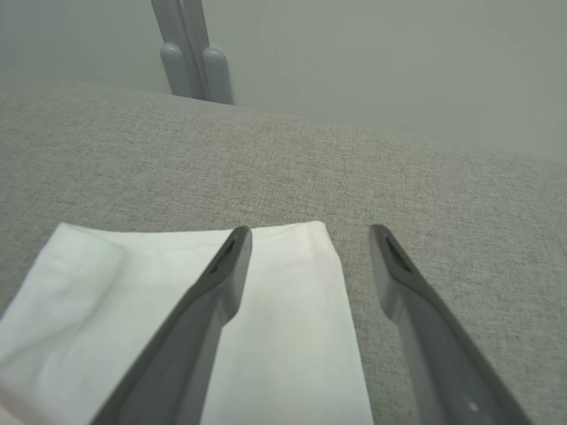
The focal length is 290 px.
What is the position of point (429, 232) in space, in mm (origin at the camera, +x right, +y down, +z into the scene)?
(78, 11, 152)

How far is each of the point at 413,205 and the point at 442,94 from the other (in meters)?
0.39

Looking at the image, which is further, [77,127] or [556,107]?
[556,107]

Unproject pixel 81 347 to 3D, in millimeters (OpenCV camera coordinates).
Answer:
(-75, 50, 110)

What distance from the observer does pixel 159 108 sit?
0.21 meters

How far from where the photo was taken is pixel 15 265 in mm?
130

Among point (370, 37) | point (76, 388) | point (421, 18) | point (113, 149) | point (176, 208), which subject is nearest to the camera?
point (76, 388)

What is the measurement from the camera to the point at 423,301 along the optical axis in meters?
0.07

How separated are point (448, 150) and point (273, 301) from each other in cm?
16.5

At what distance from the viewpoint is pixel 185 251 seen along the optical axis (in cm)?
13.6

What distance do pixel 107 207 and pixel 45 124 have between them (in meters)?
0.09

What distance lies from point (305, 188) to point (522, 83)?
0.46 metres

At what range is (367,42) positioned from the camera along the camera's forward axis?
1.343 feet

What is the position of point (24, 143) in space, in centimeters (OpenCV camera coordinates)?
(-15.3, -4.1, 17.5)

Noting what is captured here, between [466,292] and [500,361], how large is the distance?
3.1 centimetres

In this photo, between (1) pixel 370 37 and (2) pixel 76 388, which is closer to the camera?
(2) pixel 76 388

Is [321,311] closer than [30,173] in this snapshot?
Yes

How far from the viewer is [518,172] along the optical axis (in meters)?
0.19

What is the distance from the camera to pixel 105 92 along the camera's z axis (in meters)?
0.21

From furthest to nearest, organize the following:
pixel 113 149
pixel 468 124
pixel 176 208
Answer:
pixel 468 124 > pixel 113 149 > pixel 176 208

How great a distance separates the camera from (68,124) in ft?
0.62

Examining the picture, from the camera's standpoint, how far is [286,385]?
0.358ft

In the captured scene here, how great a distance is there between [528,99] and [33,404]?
0.62 metres
